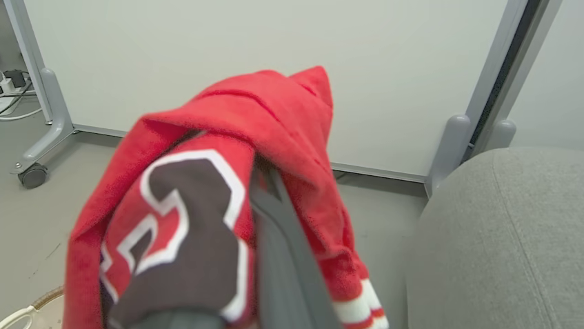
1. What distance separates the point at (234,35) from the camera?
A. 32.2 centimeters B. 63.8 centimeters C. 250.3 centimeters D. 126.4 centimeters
B
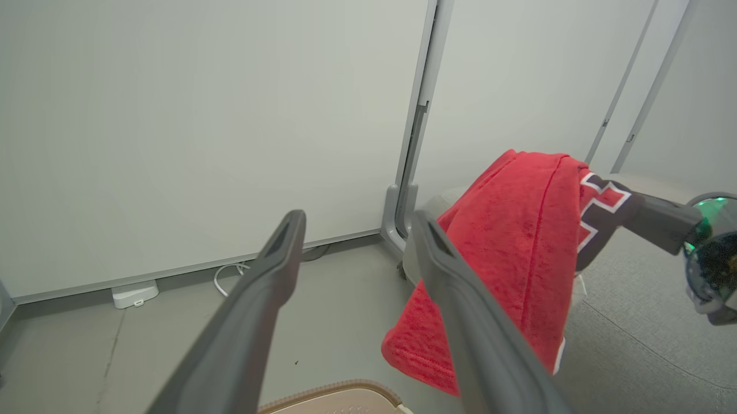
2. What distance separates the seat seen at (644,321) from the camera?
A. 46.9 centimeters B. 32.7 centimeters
B
